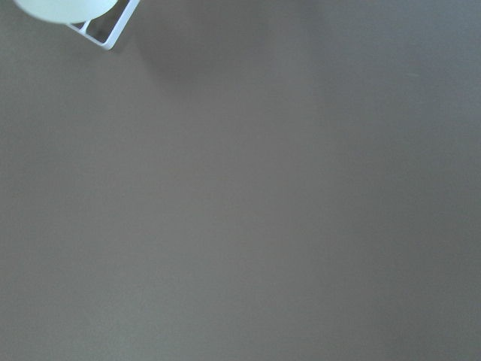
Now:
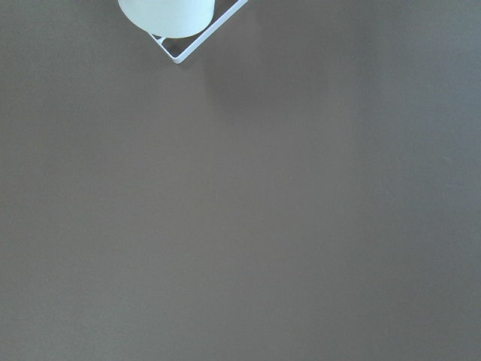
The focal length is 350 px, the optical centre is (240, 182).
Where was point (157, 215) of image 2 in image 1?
[114, 255]
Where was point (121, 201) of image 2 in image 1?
[75, 256]
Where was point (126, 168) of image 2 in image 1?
[67, 222]
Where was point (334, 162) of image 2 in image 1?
[262, 137]
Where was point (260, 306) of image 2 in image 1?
[247, 302]
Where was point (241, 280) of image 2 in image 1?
[219, 284]
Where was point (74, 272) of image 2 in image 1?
[59, 340]
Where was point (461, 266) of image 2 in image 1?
[425, 187]
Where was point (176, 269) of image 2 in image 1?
[153, 299]
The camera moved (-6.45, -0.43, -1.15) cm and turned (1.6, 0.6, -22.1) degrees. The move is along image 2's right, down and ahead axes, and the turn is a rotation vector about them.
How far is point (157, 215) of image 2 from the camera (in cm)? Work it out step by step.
Match in image 1: (114, 255)
Lens distortion: small
Corrected for the turn = (114, 255) rotated by (-1.6, -0.6, 22.1) degrees = (89, 211)
Parallax in x = 89 - 157 = -68 px
Pixels from centre = 89 - 240 = -151 px
Depth = (focal length * move right - pixels from centre * move ahead) / parallax = (350 * (-6.45) - (-151) * (-1.15)) / (-68) = (-2257.5 - 173.65) / (-68) = -2431.15 / (-68) = 35.8 cm
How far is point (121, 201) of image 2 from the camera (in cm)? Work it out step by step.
Match in image 1: (75, 256)
Lens distortion: small
Corrected for the turn = (75, 256) rotated by (-1.6, -0.6, 22.1) degrees = (52, 197)
Parallax in x = 52 - 121 = -69 px
Pixels from centre = 52 - 240 = -188 px
Depth = (focal length * move right - pixels from centre * move ahead) / parallax = (350 * (-6.45) - (-188) * (-1.15)) / (-69) = (-2257.5 - 216.2) / (-69) = -2473.7 / (-69) = 35.9 cm
